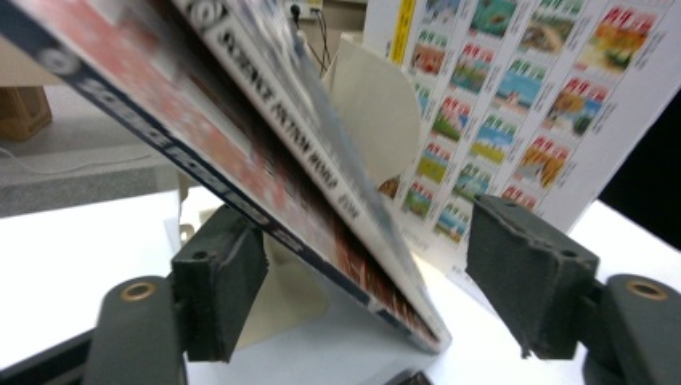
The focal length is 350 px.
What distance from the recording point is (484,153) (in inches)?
9.69

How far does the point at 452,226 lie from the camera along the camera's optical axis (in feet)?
0.921

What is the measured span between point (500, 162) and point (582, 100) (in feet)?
0.197

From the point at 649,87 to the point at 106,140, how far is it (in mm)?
1826

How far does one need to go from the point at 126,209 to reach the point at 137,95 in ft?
0.887

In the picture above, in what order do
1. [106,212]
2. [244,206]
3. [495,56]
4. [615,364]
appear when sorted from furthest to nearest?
[106,212] → [495,56] → [244,206] → [615,364]

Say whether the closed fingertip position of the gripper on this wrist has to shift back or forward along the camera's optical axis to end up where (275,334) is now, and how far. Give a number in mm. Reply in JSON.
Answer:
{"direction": "forward", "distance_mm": 112}

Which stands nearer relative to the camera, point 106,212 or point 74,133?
point 106,212

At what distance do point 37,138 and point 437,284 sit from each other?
1818mm

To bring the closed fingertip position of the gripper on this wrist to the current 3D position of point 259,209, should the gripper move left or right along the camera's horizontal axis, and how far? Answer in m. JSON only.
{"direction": "left", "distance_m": 0.028}

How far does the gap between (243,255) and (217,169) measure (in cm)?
2.1

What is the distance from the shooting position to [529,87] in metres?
0.215

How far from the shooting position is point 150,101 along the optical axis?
70 millimetres

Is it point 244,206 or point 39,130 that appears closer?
point 244,206

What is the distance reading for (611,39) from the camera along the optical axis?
0.182 m

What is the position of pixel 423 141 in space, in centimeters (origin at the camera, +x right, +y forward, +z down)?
(6.6, 27.8, -4.1)

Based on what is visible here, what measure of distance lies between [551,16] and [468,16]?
0.048 metres

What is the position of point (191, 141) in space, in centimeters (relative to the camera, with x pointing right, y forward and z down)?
(-3.3, 7.7, -1.1)

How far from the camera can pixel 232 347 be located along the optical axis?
0.250ft

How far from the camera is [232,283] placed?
75 mm

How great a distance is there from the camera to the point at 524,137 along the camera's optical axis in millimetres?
224

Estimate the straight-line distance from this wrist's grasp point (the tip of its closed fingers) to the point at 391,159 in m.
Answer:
0.140

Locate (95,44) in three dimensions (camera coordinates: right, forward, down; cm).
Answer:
(-4.5, 6.3, -2.7)

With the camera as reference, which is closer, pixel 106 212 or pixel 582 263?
pixel 582 263

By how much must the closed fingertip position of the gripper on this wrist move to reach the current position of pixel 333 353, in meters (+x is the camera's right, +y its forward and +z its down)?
(-0.014, 0.109, 0.096)

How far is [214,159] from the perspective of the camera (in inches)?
3.23

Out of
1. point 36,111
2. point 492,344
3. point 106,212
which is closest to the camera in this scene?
point 492,344
